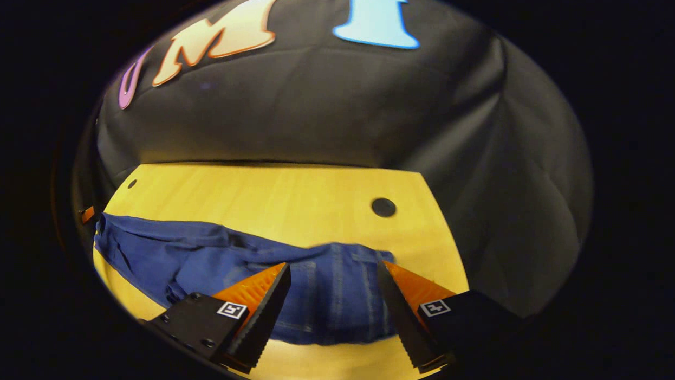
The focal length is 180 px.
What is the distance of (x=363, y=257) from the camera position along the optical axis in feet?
0.756

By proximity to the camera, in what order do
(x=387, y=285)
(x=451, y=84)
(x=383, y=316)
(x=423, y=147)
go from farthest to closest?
(x=423, y=147) → (x=451, y=84) → (x=383, y=316) → (x=387, y=285)

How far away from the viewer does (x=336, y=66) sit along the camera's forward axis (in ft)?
0.817

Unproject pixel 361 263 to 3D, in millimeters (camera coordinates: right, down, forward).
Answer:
(34, 116, 224)

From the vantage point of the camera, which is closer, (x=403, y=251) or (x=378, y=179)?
(x=403, y=251)

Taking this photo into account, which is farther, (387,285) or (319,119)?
(319,119)

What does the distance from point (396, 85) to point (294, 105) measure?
212mm

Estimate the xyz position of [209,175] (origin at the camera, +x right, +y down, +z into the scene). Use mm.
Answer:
(-324, -45, 356)

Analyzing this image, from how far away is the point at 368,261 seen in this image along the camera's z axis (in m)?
0.228

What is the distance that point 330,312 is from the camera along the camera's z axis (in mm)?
162

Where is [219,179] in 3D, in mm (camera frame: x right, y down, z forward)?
(-284, -31, 350)

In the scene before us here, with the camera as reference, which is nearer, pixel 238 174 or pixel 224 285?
pixel 224 285

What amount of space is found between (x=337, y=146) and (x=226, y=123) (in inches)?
10.65

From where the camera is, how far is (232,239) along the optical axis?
0.223 meters

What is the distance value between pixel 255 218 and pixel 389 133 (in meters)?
0.347

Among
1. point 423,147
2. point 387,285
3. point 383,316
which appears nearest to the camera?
point 387,285

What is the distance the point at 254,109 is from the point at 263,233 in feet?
0.927

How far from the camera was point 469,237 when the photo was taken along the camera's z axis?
53.9 cm

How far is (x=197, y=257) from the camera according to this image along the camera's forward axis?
0.190 m

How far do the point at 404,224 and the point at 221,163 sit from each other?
1.598ft

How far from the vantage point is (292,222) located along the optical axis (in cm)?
29.2

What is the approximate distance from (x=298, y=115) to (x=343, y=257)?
12.14 inches

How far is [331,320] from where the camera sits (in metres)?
0.152
